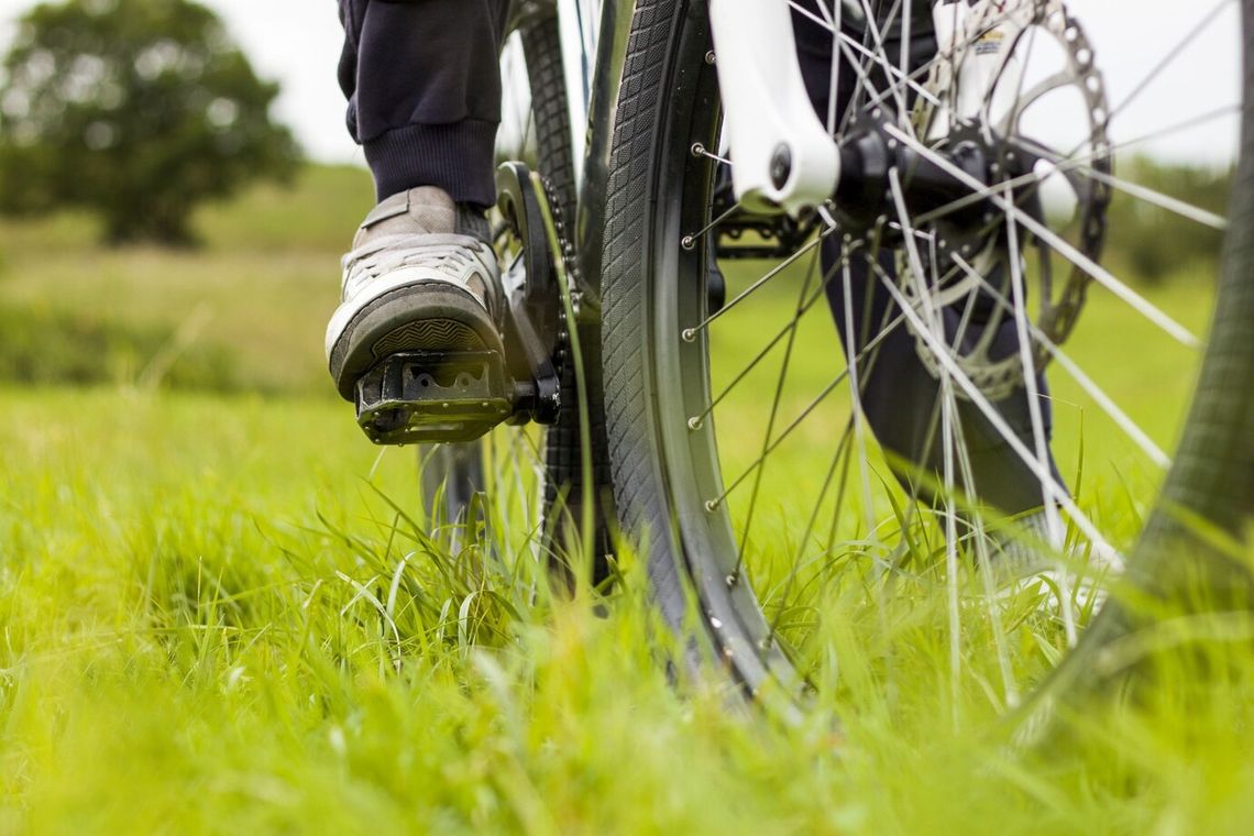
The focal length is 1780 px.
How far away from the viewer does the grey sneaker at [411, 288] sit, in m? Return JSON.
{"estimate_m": 1.191}
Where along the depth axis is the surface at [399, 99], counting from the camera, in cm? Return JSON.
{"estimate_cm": 128.3}
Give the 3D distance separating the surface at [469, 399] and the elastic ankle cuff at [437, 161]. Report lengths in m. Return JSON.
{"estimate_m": 0.190}
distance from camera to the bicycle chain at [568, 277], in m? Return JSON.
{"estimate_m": 1.307}
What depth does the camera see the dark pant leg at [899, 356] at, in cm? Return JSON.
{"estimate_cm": 136.7}
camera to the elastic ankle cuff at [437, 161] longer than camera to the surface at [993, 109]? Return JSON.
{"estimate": true}
